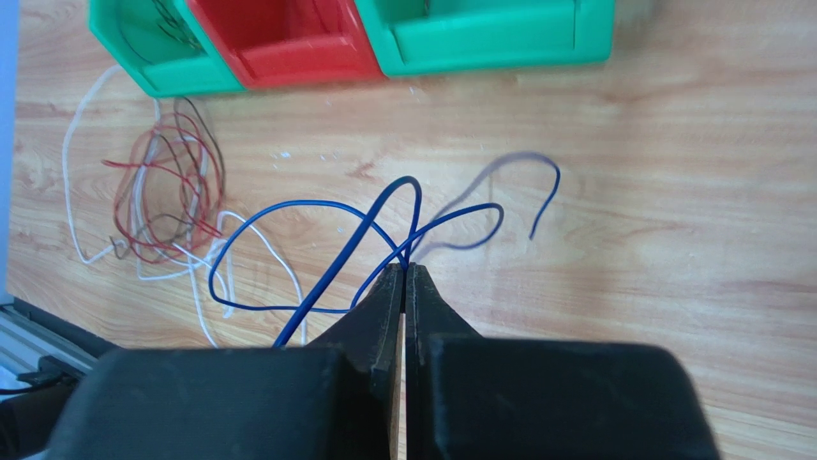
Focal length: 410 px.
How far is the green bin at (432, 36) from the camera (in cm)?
20.2
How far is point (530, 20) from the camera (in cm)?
18.8
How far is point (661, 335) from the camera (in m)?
0.199
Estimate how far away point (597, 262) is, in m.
0.213
